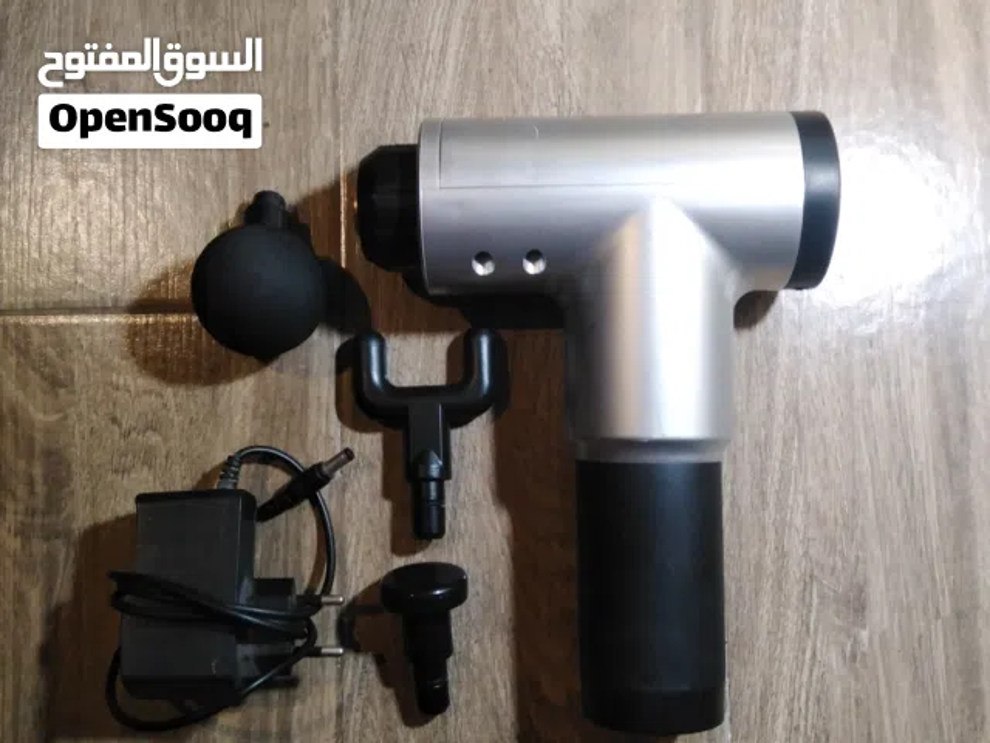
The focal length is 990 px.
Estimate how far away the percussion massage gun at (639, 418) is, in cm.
36.4
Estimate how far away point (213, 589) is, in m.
0.351
